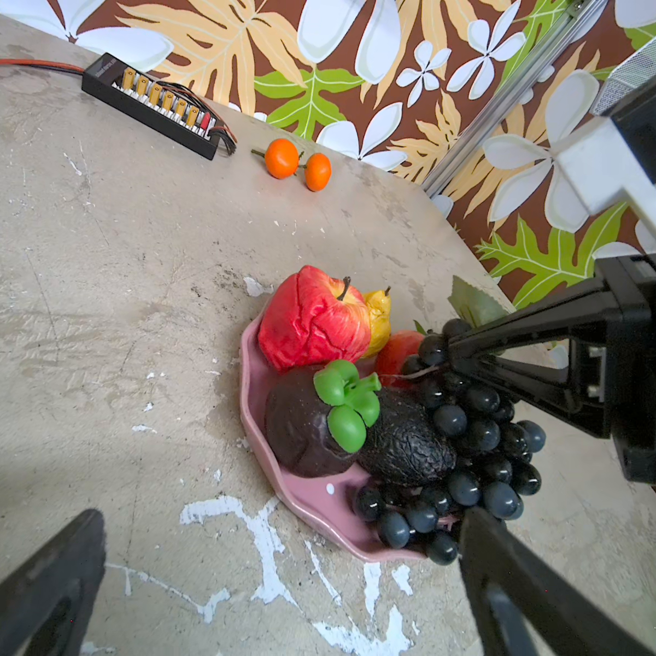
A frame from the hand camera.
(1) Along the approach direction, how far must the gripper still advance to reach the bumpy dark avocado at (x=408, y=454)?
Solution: ~10.4 cm.
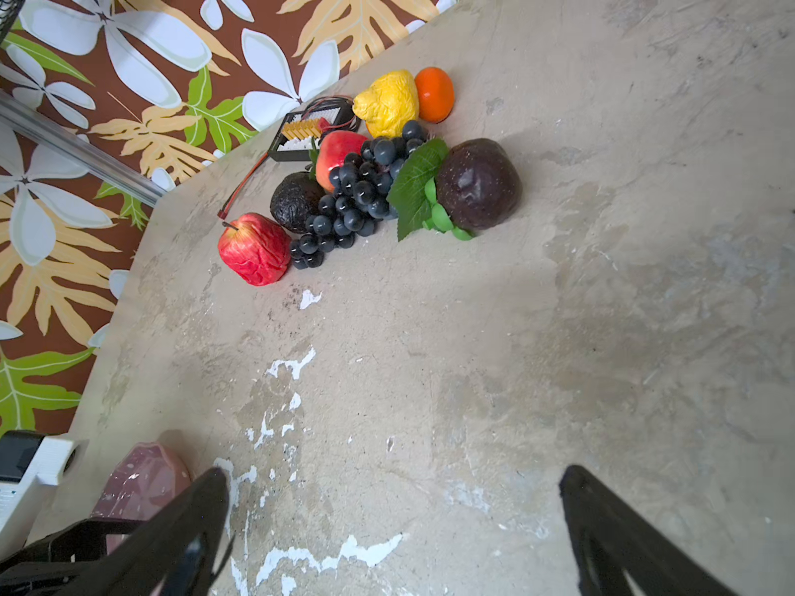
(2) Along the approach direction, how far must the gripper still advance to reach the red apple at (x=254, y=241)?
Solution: ~26.7 cm.
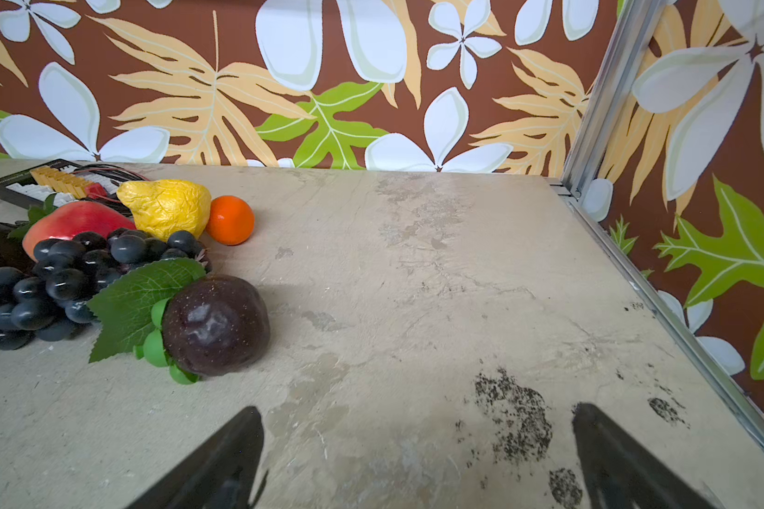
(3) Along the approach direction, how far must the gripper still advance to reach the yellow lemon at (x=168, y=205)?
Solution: ~16.8 cm.
